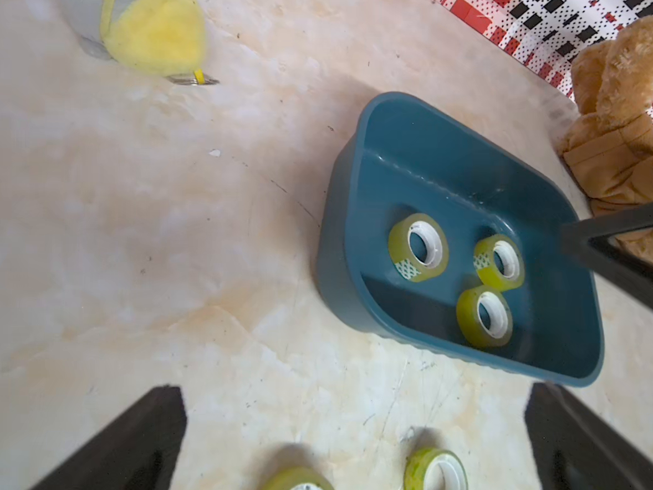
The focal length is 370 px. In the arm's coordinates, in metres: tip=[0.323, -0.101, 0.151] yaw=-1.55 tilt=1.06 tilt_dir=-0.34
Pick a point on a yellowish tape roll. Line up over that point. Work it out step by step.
Yellowish tape roll: pixel (435, 475)
Going straight down, the gripper lands at: (215, 405)
Error right in the image ≈ 0.153 m
Error up in the image ≈ -0.040 m
Image right, in the arm's axes = (cos(yaw), sin(yaw)) = (cos(-1.55), sin(-1.55)) = (0.021, -1.000)
Image up, in the arm's axes = (-sin(yaw), cos(yaw)) = (1.000, 0.021)
Move = error right × image right + error up × image up = 0.153 × (0.021, -1.000) + (-0.040) × (1.000, 0.021) = (-0.037, -0.154) m
Goal = tip + move = (0.323, -0.101) + (-0.037, -0.154) = (0.286, -0.255) m
Length of the move = √((-0.037)² + (-0.154)²) = 0.158 m
Lined up already (within 0.02 m)? 0.158 ≥ 0.02, so no
